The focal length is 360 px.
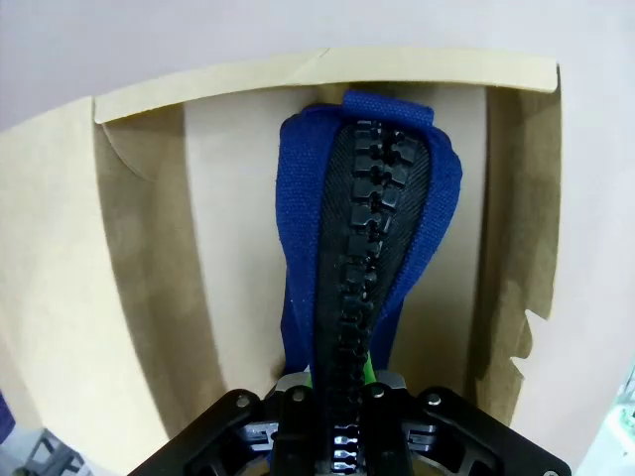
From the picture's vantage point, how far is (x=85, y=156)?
0.404ft

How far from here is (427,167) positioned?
0.107 m

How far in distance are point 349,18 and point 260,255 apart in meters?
0.153

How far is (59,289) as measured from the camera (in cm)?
14.8

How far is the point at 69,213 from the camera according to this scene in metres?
0.133

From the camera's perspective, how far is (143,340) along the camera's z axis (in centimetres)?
15.5

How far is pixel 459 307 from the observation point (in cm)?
22.3

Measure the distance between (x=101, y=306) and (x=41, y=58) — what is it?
0.701 ft

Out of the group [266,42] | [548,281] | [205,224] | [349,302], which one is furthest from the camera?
[205,224]

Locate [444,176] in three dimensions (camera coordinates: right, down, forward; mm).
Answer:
(40, -21, 109)

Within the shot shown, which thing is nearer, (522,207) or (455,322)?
(522,207)

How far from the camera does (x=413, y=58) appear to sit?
0.103 metres

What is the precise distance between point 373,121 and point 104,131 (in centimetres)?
10.8

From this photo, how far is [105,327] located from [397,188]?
143 mm

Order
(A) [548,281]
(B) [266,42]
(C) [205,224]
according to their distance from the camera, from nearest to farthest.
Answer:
(A) [548,281], (B) [266,42], (C) [205,224]

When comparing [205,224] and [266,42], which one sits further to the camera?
[205,224]

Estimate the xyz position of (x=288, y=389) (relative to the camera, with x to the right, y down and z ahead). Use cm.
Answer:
(-1.0, 5.0, 11.7)

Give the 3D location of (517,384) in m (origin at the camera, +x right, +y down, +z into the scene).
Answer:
(0.098, 0.069, 0.148)

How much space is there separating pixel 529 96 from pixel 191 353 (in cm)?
23.0

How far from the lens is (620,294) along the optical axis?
0.691 feet

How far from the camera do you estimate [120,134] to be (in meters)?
0.137

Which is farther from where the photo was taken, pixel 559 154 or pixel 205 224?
pixel 205 224

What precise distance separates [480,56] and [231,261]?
0.181 m
